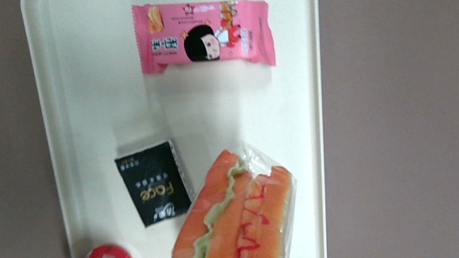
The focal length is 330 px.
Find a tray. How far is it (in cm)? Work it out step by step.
Location: (105, 111)
Opposite edges: (48, 140), (321, 133)
Apparent size = √((321 − 48)² + (140 − 133)²) = 273 px
Real size ≈ 27.0 cm
Depth = focal length × real size ÷ apparent size = 330 × 27.0 ÷ 273 = 32.6 cm
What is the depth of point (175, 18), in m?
0.268
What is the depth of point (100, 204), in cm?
33.0
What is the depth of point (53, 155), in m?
0.314
